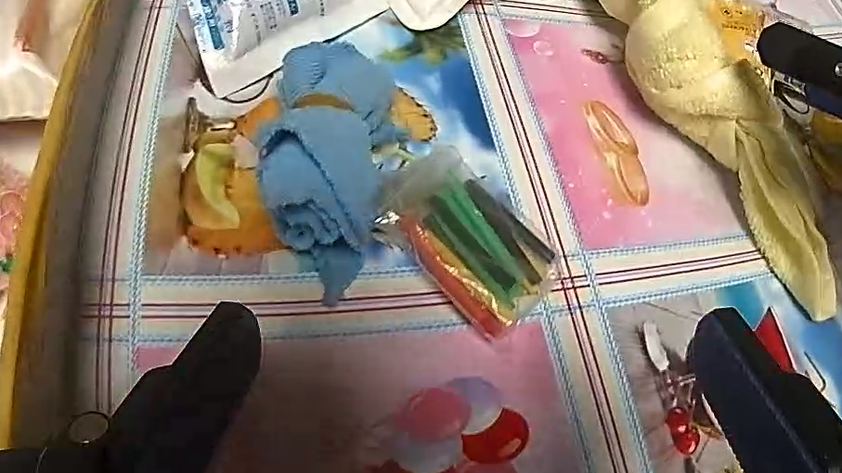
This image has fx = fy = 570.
Judging by eye, the blue cloth at column 320, row 178 is 151mm from the camera.
From the image, the width of the blue cloth at column 320, row 178 is estimated at 35mm.
